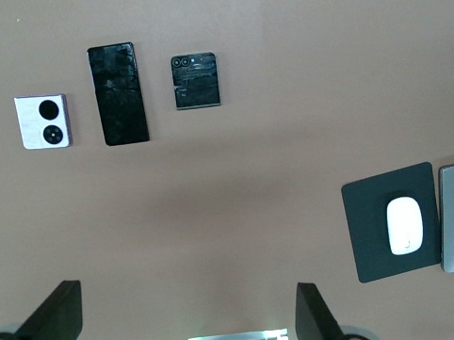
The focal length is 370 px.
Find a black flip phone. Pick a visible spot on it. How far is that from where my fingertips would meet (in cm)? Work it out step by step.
Where the fingertips would meet: pixel (190, 290), depth ≈ 16.4 cm
Black flip phone: pixel (119, 96), depth ≈ 58.0 cm
Ahead = object depth - fingertip depth = 58.0 - 16.4 = 41.6 cm
Right of the fingertips ≈ -13.9 cm
Down from the fingertips ≈ -15.2 cm
Distance = √(ahead² + right² + down²) = √(41.6² + (-13.9)² + (-15.2)²) = 46.4 cm
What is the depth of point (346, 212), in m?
0.65
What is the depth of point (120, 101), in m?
0.58
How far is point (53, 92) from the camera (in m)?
0.58
